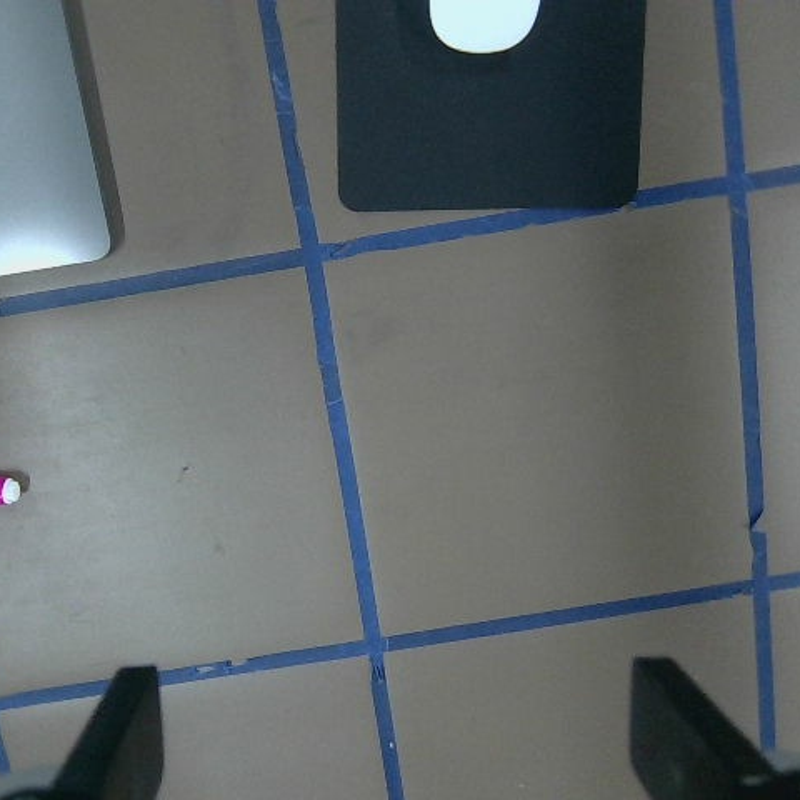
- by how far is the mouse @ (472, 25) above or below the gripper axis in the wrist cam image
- up by 222 millimetres
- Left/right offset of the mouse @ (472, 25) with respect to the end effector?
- right by 59 millimetres
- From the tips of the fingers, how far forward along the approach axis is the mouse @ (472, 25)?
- 264 millimetres
